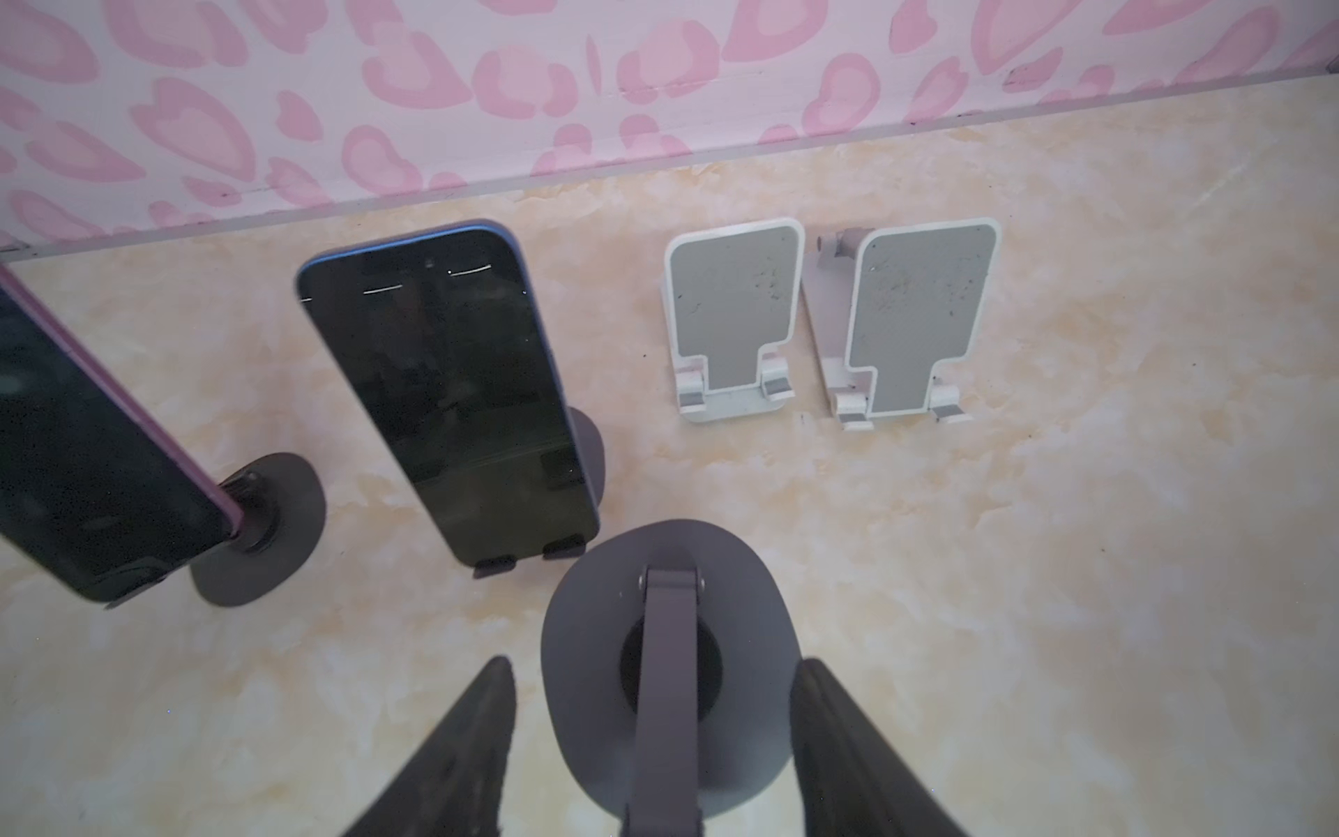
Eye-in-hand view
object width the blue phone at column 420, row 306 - 7.0 centimetres
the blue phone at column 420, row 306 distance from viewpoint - 15.5 centimetres
